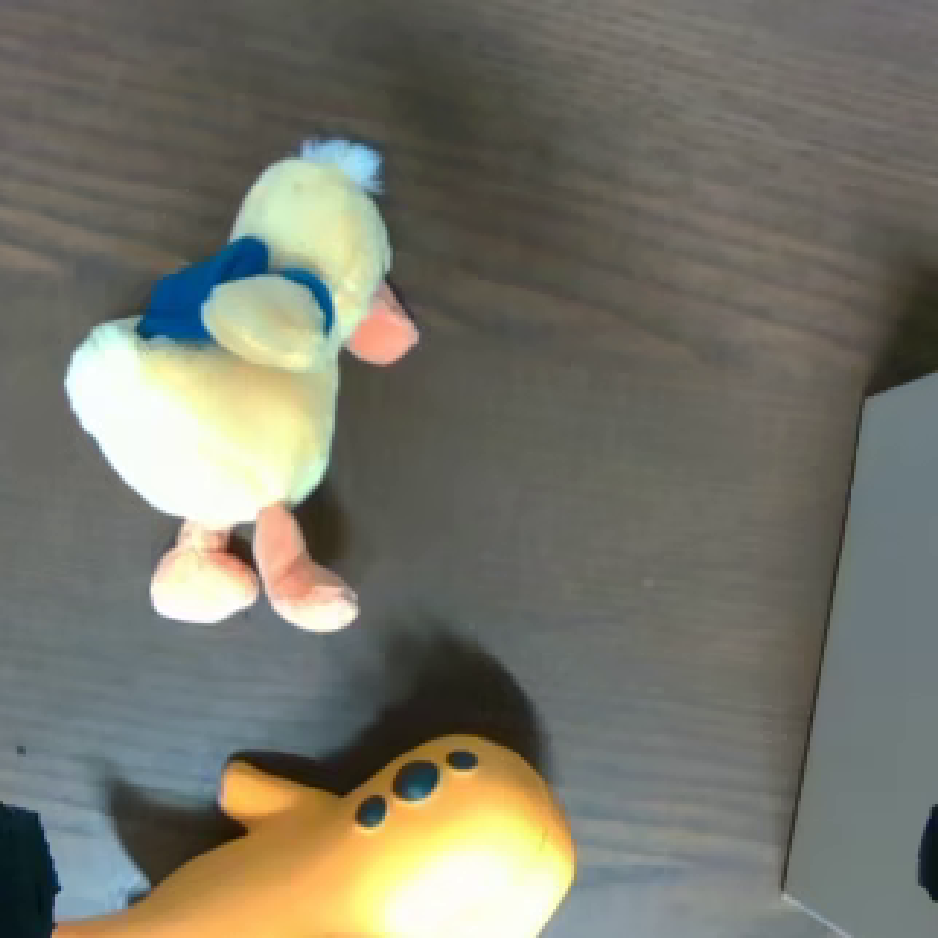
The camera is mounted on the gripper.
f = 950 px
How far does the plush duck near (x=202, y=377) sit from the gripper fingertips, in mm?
195mm

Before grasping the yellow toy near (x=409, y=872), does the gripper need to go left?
Yes

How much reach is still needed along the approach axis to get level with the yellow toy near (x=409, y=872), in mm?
119mm

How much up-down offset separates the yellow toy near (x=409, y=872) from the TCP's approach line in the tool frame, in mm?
Down 126mm

